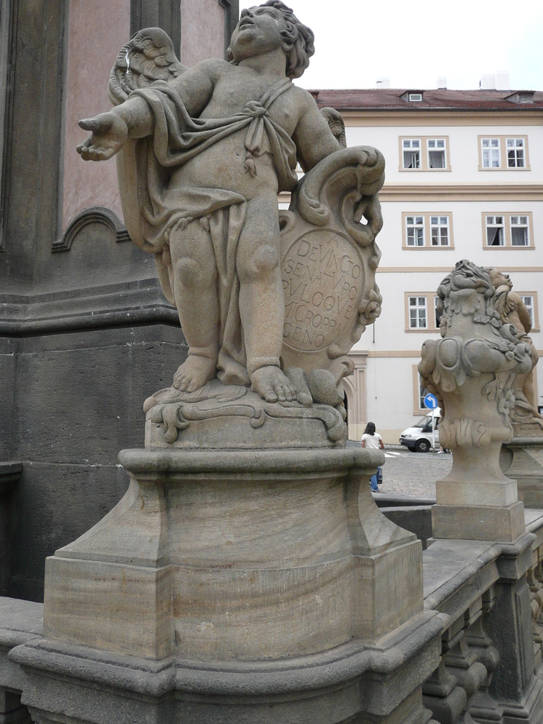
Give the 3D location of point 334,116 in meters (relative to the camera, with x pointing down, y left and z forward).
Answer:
(-1.00, -0.26, 2.98)

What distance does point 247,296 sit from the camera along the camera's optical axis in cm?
245

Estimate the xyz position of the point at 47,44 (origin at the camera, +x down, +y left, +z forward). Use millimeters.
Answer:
(-2267, 1599, 5149)

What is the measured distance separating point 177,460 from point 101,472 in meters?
2.35

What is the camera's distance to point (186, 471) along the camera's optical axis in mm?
2132

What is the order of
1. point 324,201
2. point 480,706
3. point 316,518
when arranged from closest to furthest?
point 316,518 → point 324,201 → point 480,706

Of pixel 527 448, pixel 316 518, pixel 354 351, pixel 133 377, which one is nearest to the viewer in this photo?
pixel 316 518

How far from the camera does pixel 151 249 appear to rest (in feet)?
8.46

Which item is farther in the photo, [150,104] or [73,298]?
[73,298]

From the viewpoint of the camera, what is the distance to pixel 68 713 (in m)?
2.04

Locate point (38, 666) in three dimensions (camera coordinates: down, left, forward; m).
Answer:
(0.85, 0.65, 2.08)

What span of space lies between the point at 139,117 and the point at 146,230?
0.39 m

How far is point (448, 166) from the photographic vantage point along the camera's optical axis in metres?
30.5

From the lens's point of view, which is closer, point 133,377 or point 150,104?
point 150,104

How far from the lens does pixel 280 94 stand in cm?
260

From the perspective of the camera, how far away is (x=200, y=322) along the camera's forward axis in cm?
251

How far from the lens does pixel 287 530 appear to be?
2183 mm

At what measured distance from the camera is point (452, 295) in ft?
13.8

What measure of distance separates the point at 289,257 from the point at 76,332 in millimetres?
2312

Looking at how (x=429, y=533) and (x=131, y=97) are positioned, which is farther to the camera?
(x=429, y=533)

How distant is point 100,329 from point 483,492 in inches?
94.7

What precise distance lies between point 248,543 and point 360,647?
455mm

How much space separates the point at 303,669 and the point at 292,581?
0.76 feet
